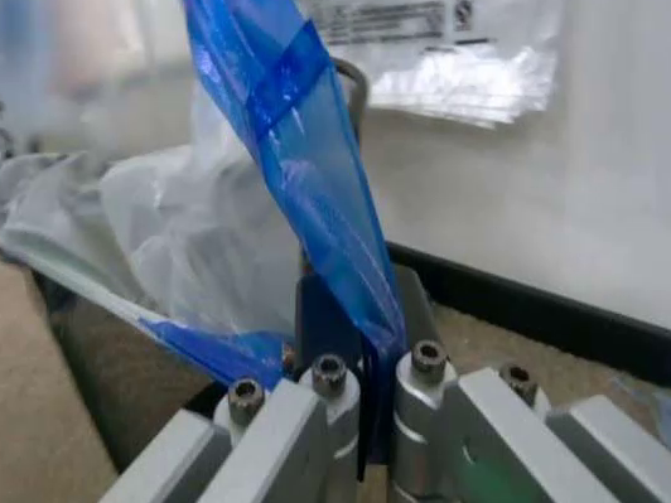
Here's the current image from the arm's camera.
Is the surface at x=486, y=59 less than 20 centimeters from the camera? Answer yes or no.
no
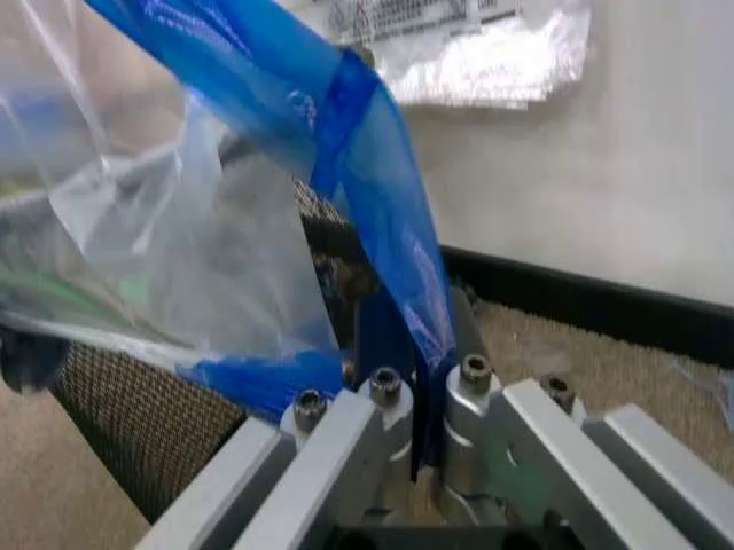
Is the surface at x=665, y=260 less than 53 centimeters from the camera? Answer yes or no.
yes
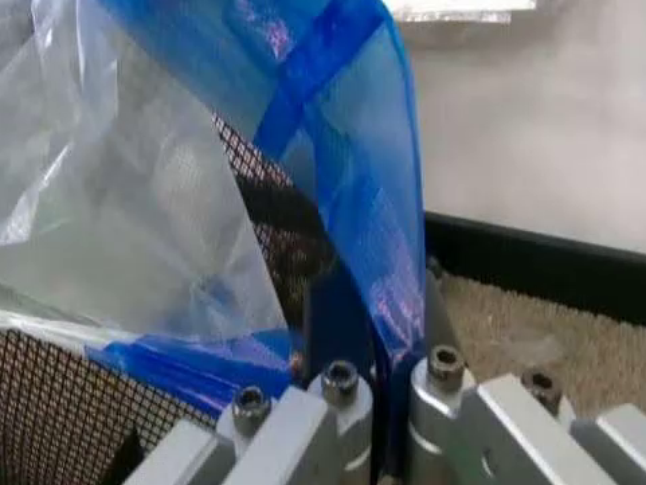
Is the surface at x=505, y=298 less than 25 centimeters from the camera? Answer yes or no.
no
